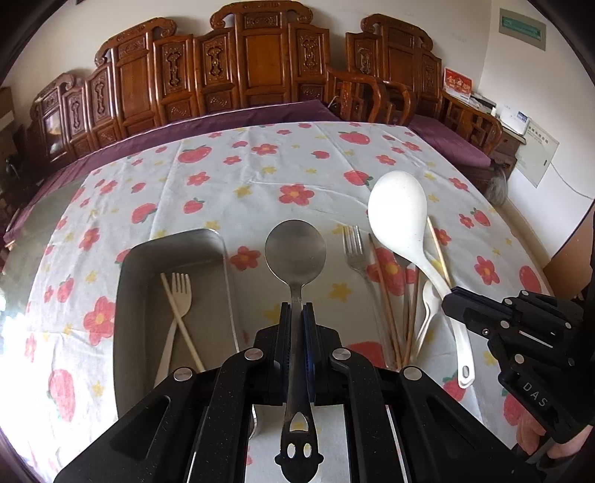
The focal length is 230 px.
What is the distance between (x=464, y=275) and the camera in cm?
26.2

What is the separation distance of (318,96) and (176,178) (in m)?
0.995

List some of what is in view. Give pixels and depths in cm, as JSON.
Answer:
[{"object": "steel tray", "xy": [126, 297], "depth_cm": 18.8}, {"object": "large steel spoon", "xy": [296, 253], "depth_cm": 15.0}, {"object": "cream fork", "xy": [180, 294], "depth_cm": 22.5}]

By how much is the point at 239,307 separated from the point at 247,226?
0.390ft

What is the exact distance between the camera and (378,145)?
0.482 metres

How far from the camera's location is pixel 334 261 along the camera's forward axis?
0.272 meters

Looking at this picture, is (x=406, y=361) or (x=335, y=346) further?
(x=406, y=361)

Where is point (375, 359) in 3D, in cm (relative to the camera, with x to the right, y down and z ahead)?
(7.8, 10.6, 20.0)

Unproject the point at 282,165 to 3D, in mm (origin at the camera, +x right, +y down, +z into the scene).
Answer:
(-27, -162, 401)

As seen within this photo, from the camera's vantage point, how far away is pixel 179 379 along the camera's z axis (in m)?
0.062

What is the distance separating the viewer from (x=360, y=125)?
56.6 centimetres

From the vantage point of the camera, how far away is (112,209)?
331 mm

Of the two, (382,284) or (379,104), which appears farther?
(379,104)

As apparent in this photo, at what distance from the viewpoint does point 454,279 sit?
257mm

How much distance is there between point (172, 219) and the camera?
1.026ft

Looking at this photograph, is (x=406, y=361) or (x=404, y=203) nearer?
(x=404, y=203)

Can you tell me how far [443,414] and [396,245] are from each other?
112 millimetres

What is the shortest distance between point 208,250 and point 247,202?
12.3cm
